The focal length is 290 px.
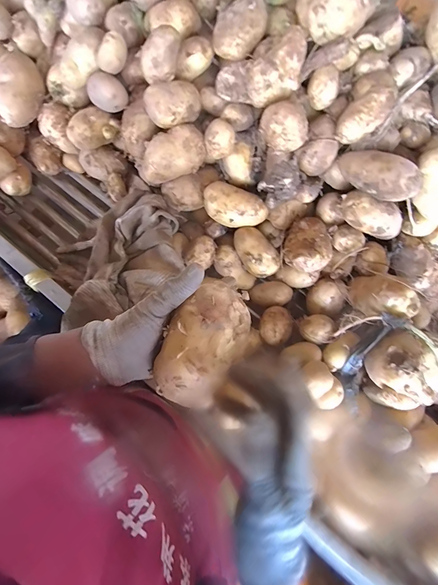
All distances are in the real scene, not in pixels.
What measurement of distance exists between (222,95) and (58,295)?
0.401 m

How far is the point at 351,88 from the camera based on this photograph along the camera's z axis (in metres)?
0.437

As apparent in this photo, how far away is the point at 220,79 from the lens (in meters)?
0.444

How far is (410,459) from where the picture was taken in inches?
16.18

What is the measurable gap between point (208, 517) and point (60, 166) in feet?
1.997

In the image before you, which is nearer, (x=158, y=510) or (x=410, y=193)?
(x=158, y=510)

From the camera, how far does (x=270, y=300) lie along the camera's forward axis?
0.491 meters

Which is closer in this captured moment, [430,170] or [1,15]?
[430,170]

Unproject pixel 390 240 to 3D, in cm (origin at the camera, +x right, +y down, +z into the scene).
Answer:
(27.4, -8.3, 46.9)

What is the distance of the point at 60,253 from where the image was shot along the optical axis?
521 millimetres

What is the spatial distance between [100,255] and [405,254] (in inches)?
18.58

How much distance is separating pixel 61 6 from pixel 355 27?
444 millimetres

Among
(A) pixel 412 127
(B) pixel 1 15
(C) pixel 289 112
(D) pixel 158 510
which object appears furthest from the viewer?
(B) pixel 1 15

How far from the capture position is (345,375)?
442 mm

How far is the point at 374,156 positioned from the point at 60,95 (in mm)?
508

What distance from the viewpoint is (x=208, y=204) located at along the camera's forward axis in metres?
0.460

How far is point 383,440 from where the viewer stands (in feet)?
1.378

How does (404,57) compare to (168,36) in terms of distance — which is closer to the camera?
(168,36)

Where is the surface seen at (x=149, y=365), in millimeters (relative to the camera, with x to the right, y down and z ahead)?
(-69, 72, 291)

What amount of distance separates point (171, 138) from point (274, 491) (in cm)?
44.8

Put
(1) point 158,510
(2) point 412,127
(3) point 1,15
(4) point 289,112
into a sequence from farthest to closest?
(3) point 1,15
(2) point 412,127
(4) point 289,112
(1) point 158,510

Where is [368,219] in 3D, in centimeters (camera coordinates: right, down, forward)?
(21.2, -10.3, 41.7)
